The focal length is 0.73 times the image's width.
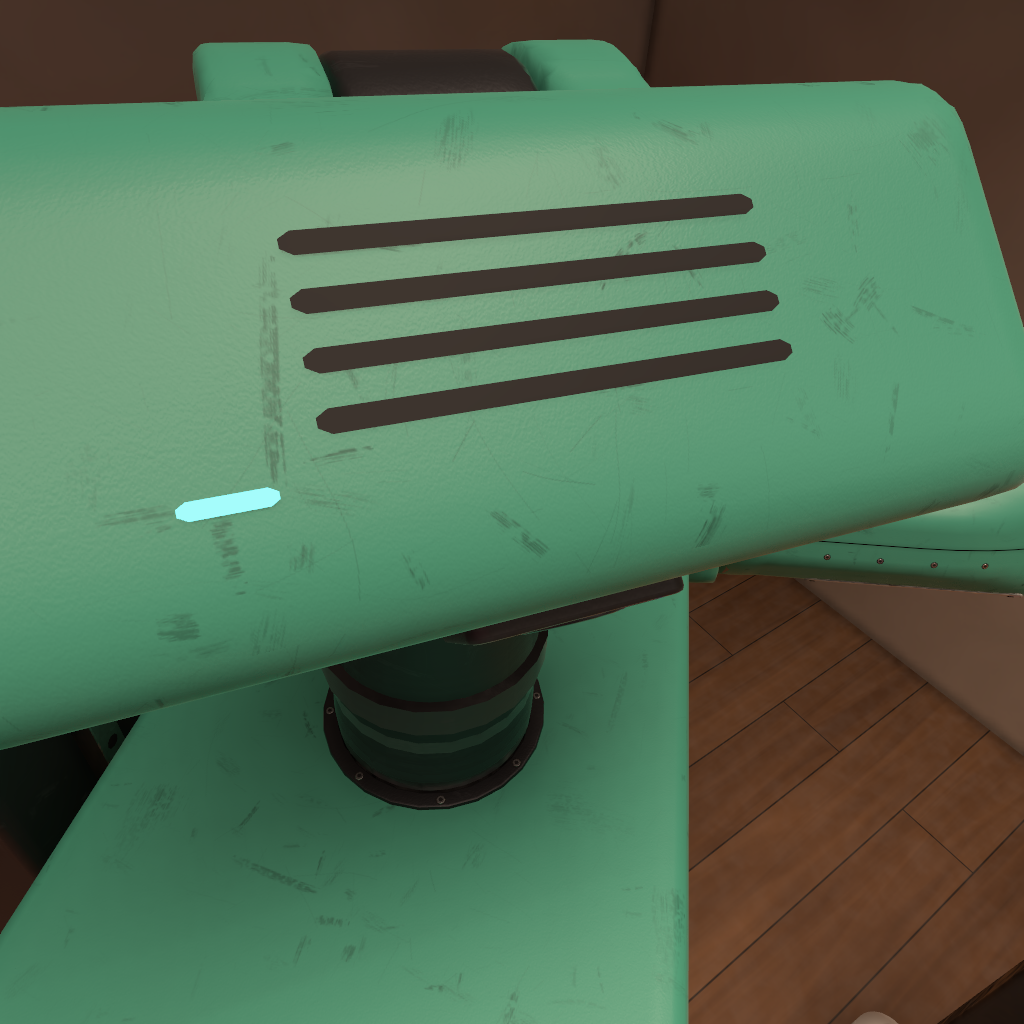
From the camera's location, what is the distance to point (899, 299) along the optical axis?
126mm

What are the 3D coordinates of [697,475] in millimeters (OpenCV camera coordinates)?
(27, -5, 111)

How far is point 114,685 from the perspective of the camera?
0.293ft

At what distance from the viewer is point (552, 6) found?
1685mm

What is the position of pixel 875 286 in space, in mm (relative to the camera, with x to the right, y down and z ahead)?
(60, -37, 125)

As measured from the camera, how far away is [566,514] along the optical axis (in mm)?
105

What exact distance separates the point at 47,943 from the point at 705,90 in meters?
0.27

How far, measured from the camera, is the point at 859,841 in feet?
5.07

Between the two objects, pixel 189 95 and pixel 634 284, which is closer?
pixel 634 284

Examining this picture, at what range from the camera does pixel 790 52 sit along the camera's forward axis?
1.60 metres

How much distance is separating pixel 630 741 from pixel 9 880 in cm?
22.8

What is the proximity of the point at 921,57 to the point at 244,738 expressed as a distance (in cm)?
168.1

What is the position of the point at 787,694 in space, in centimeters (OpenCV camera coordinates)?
(65.6, 43.4, 180.9)

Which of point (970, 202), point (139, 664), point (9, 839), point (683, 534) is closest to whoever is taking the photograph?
point (139, 664)

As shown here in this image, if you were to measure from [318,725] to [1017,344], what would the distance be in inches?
9.31

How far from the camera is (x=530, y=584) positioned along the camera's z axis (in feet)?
0.34

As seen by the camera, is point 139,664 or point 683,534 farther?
point 683,534

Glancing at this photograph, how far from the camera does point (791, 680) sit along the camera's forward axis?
184.1 cm

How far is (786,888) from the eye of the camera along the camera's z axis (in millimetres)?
1465

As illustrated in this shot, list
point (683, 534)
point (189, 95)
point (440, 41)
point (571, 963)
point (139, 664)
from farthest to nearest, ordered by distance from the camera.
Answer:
point (440, 41) > point (189, 95) > point (571, 963) > point (683, 534) > point (139, 664)

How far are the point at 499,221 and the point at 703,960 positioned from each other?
1.55 metres

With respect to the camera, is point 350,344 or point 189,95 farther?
point 189,95

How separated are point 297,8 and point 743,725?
67.87 inches
